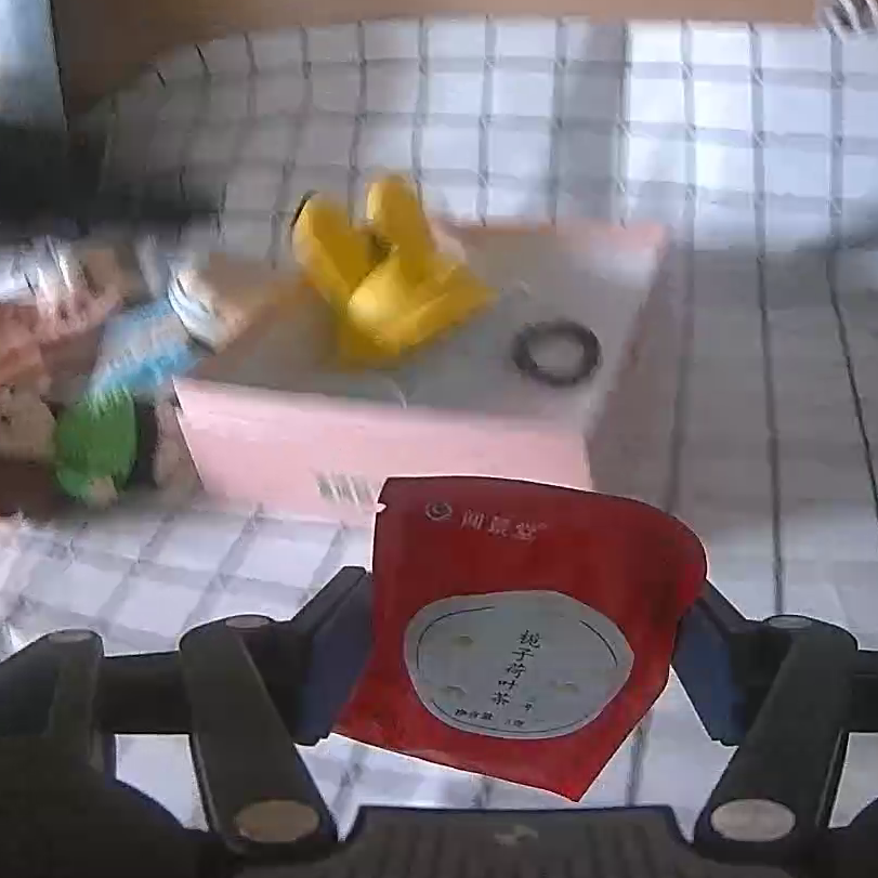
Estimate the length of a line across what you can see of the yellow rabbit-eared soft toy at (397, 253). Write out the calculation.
True span ~ 7.2 cm
Edges: (320, 298), (440, 229)
Apparent span = sqrt((440 - 320)**2 + (298 - 229)**2) = 138 px
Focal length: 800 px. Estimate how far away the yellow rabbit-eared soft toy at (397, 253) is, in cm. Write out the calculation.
Depth = focal length * true span / apparent span = 800 * 7.2 / 138 = 41.7 cm
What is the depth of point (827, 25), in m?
0.410
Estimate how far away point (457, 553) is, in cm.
11.6
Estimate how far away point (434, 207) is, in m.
0.531
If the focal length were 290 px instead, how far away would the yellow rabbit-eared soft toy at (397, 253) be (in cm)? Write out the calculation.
Depth = focal length * true span / apparent span = 290 * 7.2 / 138 = 15.1 cm
